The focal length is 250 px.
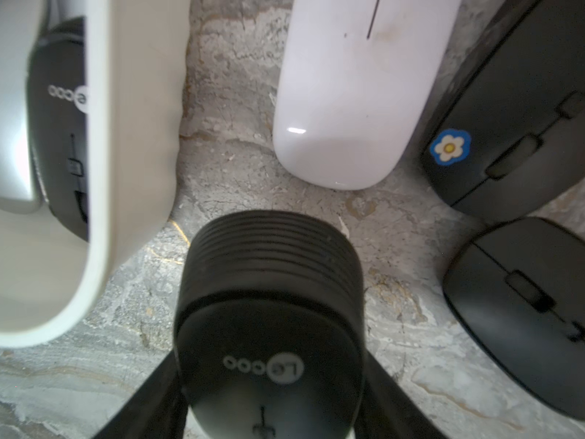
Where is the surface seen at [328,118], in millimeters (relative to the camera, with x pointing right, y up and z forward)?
(14, 37, 98)

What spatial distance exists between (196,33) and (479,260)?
0.529ft

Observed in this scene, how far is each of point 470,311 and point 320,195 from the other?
0.08 metres

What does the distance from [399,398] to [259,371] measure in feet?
0.12

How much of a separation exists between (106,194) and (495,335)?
6.25 inches

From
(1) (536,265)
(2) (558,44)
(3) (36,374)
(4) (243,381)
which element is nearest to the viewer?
(4) (243,381)

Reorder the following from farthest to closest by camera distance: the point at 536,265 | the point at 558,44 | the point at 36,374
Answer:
the point at 36,374 > the point at 536,265 > the point at 558,44

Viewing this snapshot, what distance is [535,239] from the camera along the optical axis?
0.11m

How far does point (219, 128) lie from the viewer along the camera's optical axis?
12.0 centimetres

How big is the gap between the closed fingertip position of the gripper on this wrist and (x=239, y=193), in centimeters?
7.3

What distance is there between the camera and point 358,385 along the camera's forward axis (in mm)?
72

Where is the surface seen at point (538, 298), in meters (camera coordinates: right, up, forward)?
(0.102, -0.031, 0.113)

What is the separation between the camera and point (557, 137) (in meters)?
0.09

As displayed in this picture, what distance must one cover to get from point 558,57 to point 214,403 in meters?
0.15

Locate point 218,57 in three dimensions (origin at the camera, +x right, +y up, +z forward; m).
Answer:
(-0.036, 0.072, 0.113)

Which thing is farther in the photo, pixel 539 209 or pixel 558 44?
pixel 539 209

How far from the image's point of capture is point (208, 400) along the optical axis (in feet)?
0.23

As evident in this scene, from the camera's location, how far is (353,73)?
0.09 meters

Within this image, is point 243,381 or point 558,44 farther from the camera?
point 558,44

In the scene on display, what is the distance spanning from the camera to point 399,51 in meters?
0.09

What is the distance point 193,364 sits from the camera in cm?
6.6

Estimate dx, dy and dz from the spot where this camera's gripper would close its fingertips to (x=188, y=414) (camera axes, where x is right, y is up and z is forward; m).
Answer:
(-0.063, -0.075, 0.068)

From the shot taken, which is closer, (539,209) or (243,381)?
(243,381)

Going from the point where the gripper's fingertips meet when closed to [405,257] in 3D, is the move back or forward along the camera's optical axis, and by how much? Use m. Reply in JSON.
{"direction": "forward", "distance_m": 0.038}

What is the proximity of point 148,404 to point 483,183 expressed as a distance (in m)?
0.14

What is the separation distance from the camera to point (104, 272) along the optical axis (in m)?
0.07

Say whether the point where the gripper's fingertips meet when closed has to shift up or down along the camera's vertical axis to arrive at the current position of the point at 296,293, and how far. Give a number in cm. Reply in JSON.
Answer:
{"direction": "up", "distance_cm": 3.3}
